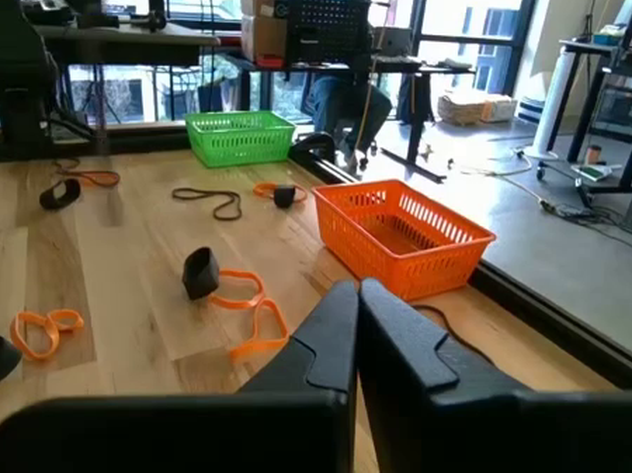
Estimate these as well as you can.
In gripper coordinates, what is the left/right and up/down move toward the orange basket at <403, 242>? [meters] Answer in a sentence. It's 0.079 m to the right and 0.136 m down.
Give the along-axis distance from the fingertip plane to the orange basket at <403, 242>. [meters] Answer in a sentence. I'd say 0.351 m.
